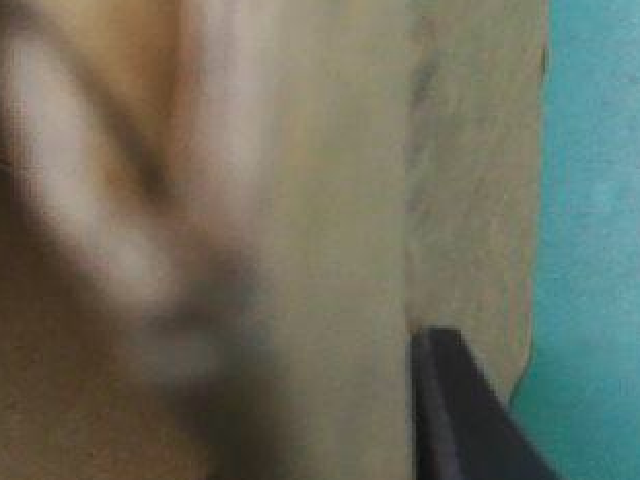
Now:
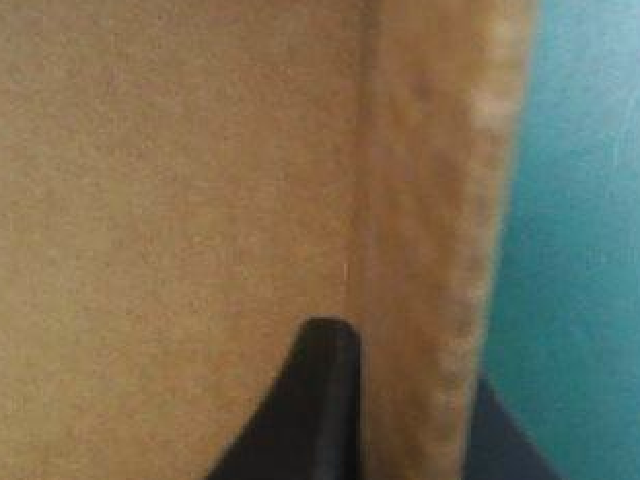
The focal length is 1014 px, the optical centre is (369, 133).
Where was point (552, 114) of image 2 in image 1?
out of view
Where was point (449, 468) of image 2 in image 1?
on the gripper
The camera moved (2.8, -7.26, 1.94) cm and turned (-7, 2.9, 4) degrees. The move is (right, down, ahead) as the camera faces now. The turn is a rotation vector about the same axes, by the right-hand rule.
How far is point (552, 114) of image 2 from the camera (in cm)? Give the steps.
Match in image 1: out of view, so can't triangulate
Depth by eye ≈ 21.3 cm
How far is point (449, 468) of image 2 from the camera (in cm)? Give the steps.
Match in image 1: it moves with the camera, so can't triangulate
Depth by eye ≈ 8.0 cm
